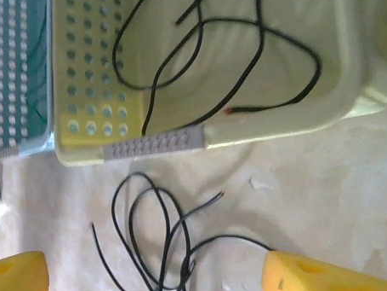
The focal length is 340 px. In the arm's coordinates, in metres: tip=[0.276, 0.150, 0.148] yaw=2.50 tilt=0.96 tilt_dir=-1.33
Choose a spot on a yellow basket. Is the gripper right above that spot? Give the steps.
Yellow basket: pixel (81, 62)
Spot straight below the gripper: (336, 220)
Gap right in the picture ≈ -0.165 m
Gap up in the picture ≈ 0.117 m
Picture right, in the arm's axes = (cos(yaw), sin(yaw)) = (cos(2.50), sin(2.50)) = (-0.801, 0.598)
Picture up, in the arm's axes = (-sin(yaw), cos(yaw)) = (-0.598, -0.801)
Move = gap right × picture right + gap up × picture up = -0.165 × (-0.801, 0.598) + 0.117 × (-0.598, -0.801) = (0.062, -0.192) m
Goal = tip + move = (0.276, 0.150) + (0.062, -0.192) = (0.338, -0.042) m
Distance to move = √(0.062² + (-0.192)²) = 0.202 m
Lined up (within 0.02 m)? 0.202 ≥ 0.02, so no
